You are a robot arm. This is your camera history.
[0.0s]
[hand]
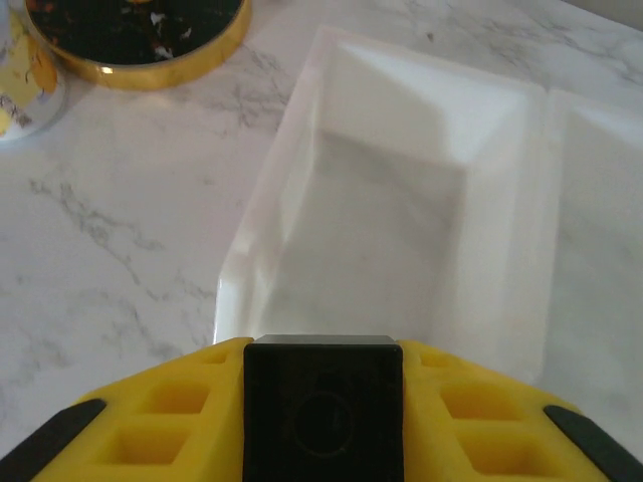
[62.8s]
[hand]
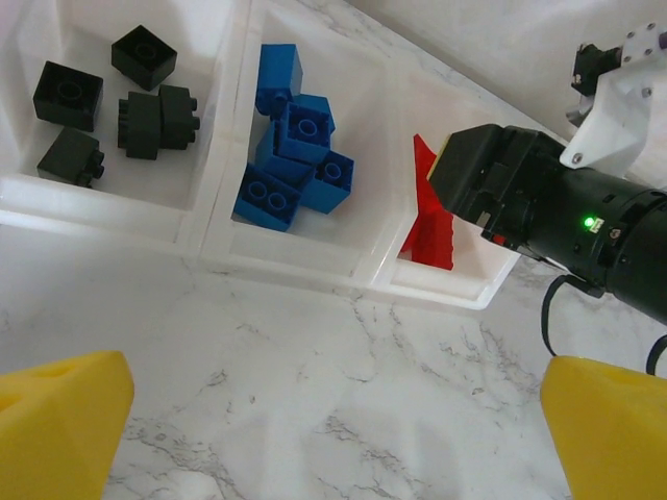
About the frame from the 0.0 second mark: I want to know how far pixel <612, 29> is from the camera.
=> 32.2 centimetres
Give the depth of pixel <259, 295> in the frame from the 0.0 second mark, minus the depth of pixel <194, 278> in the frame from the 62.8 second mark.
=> -6.5 centimetres
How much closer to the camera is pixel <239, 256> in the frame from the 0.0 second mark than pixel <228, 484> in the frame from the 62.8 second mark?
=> 8.1 centimetres
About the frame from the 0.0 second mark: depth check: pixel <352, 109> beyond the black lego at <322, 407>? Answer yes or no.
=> Yes
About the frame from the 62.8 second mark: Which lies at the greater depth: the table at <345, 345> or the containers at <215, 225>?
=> The table
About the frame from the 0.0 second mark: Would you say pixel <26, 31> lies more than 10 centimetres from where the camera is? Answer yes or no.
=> Yes
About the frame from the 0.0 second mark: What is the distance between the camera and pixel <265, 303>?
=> 22.9 centimetres
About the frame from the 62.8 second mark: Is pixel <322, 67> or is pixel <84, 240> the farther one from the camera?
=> Pixel <322, 67>
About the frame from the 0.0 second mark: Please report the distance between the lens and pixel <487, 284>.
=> 17.6 centimetres
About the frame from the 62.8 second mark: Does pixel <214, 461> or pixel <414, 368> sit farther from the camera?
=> Pixel <414, 368>
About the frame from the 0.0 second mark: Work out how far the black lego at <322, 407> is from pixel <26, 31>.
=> 27.9 centimetres
